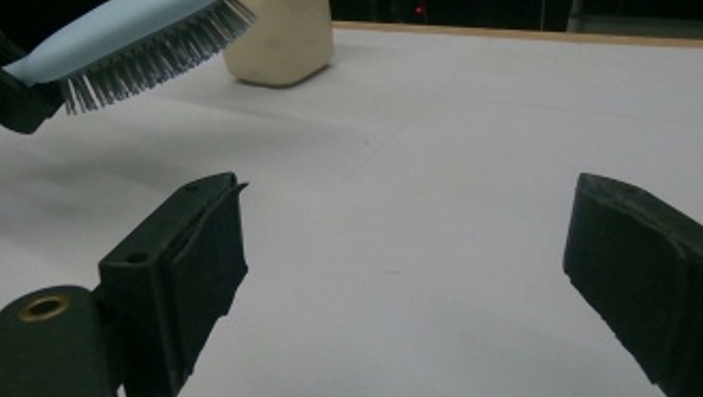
**Which one is deeper in the image, the hairbrush at (133,30) or the cup at (272,9)? Reply in plain English.**
The more distant is the cup.

**Compute the depth of the point at (543,218) in camera coordinates. Reply in plain English.**
8.6 inches.

**Find the distance between the hairbrush at (133,30) and the cup at (272,9). Reply in plain English.**
Roughly 6.2 inches.

